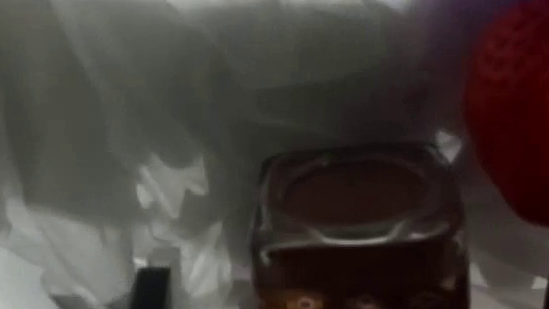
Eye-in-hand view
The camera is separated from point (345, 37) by 15.8 centimeters.
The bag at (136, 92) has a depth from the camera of 17.1 centimeters.
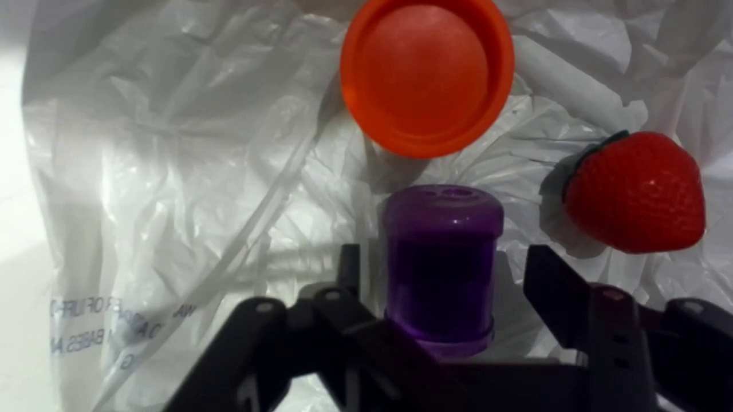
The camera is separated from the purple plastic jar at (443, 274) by 14.3 centimeters.
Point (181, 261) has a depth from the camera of 17.1 centimeters.
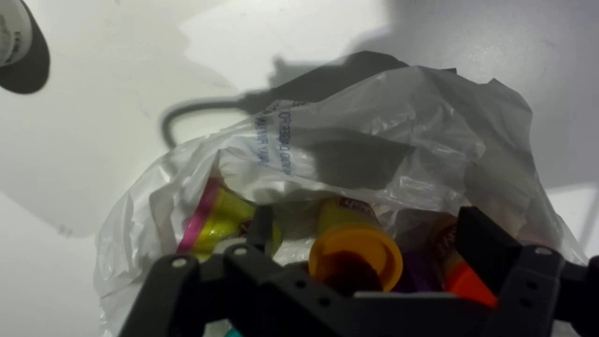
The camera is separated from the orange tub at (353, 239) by 17.9 centimeters.
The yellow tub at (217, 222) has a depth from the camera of 19.1 centimeters.
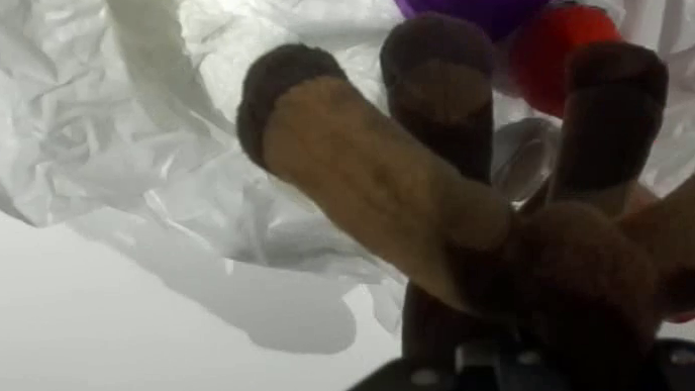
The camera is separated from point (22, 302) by 40.2 centimeters.
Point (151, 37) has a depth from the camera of 29.0 centimeters.
